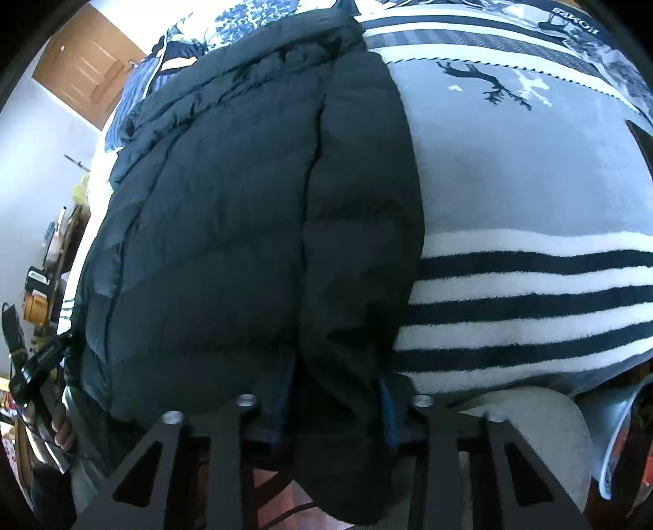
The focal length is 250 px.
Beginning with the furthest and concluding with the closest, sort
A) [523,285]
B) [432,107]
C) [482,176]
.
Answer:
[432,107] → [482,176] → [523,285]

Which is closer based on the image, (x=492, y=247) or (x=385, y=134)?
(x=492, y=247)

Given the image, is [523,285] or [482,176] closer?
[523,285]

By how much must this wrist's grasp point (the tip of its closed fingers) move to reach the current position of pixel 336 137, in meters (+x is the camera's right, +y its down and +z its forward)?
(0.003, -0.129, 0.006)

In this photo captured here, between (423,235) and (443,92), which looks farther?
(443,92)

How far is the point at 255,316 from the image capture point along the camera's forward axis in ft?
0.39

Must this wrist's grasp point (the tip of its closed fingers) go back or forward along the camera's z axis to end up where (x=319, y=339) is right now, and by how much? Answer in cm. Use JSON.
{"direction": "back", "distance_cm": 2.8}

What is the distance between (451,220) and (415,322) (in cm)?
5.7

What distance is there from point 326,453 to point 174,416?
0.06m

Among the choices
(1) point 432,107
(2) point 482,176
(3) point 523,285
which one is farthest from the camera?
(1) point 432,107

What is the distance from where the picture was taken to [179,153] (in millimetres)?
200

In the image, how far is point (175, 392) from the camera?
0.12m

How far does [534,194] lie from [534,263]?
47mm

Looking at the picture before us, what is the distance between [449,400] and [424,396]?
0.109ft

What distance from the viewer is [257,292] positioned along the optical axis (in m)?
0.12

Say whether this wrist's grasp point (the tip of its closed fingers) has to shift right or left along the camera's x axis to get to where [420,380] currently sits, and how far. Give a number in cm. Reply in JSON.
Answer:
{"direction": "right", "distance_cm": 4.1}

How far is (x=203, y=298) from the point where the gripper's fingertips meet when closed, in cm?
7.9

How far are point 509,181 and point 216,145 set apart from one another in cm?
22.4

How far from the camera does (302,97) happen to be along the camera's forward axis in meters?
0.17

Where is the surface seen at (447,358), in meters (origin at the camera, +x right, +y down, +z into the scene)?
(0.054, 0.033, 0.104)

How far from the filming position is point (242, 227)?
0.453 feet

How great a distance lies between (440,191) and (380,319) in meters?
0.08

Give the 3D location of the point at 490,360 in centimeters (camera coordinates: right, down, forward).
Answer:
(7.5, 3.4, 9.7)

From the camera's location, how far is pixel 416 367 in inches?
4.27

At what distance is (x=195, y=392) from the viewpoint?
116 millimetres

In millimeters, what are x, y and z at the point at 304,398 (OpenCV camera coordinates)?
(-12, 50, 104)

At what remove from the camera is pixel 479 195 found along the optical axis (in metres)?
0.12
